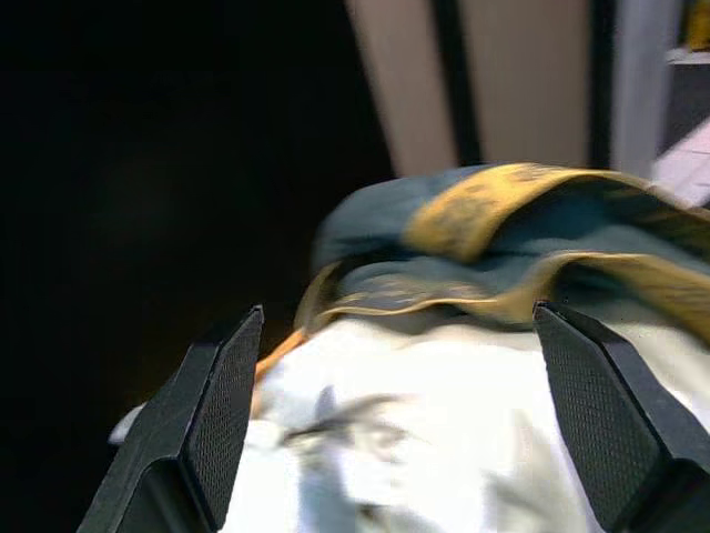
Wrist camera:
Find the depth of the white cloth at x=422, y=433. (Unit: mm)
140
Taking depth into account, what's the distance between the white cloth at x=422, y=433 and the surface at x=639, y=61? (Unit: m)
1.049
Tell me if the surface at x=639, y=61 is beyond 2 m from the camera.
no
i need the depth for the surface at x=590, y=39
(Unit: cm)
85.3
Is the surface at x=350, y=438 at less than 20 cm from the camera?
yes
